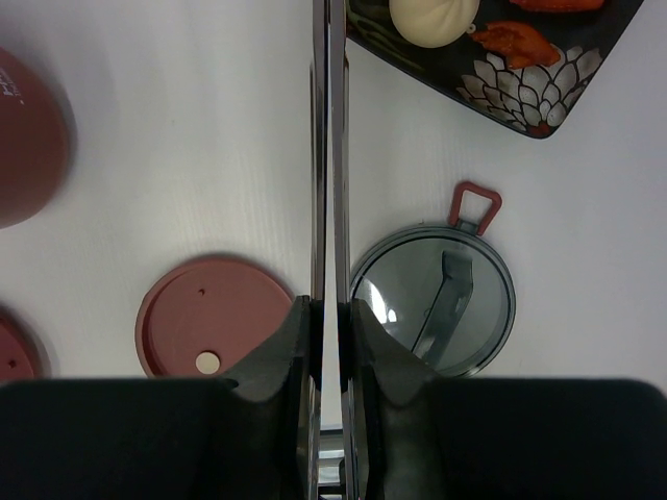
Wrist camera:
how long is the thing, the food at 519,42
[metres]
My estimate is 0.047 m.

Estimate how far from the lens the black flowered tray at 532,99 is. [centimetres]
I'd estimate 29.1 cm.

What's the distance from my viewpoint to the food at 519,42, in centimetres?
Estimated at 27.2 cm.

